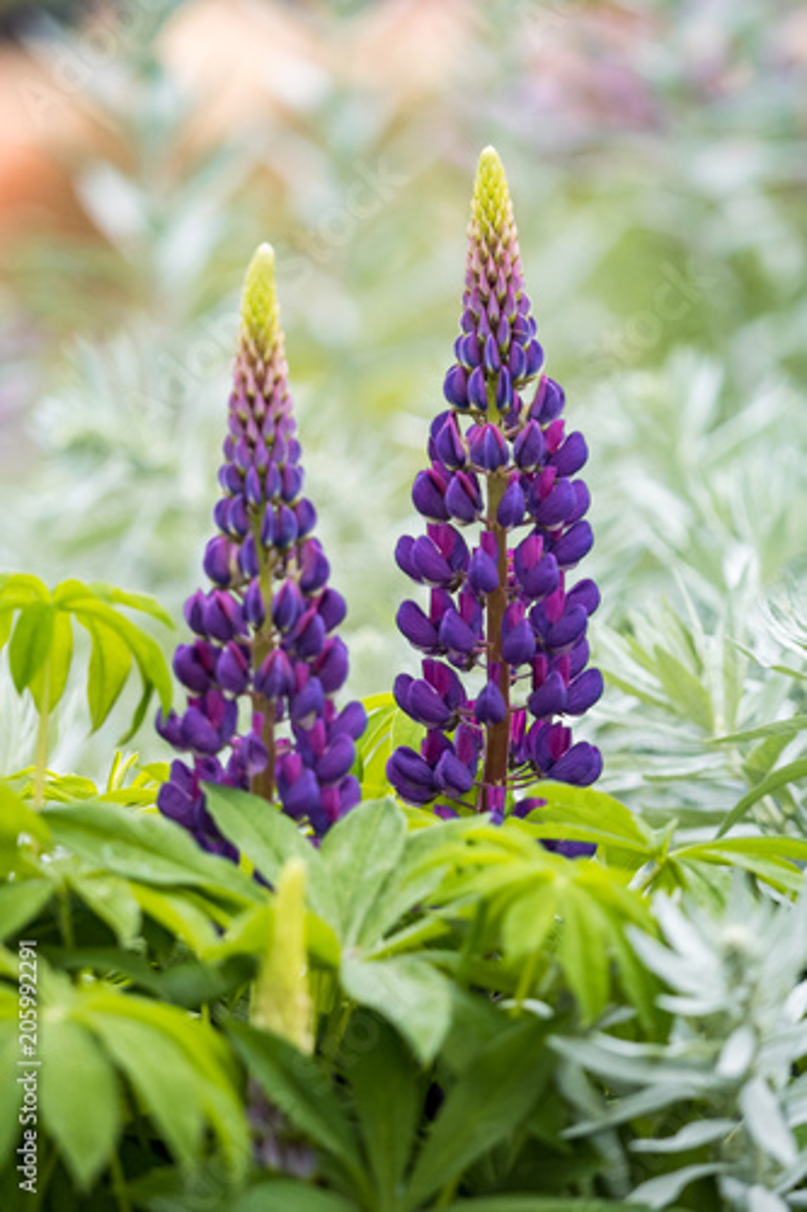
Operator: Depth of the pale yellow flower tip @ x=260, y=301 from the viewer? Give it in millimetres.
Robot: approximately 962 millimetres
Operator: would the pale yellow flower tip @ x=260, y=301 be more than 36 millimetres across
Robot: no
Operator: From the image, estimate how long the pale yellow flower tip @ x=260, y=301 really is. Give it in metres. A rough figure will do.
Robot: approximately 0.04 metres
